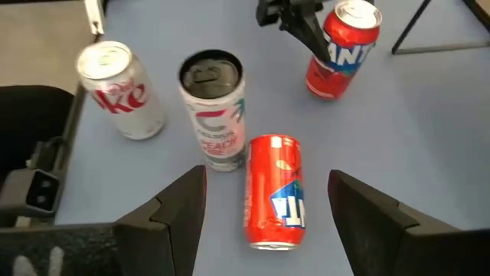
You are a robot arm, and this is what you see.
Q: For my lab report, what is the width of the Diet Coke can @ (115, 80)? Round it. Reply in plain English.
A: The physical width of the Diet Coke can @ (115, 80) comes out to 6 centimeters.
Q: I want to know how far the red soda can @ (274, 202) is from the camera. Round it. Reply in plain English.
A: Seen from the camera, the red soda can @ (274, 202) lies at a depth of 25 centimeters.
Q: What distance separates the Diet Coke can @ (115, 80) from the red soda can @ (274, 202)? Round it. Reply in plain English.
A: A straight line from the Diet Coke can @ (115, 80) to the red soda can @ (274, 202) would be 20 centimeters long.
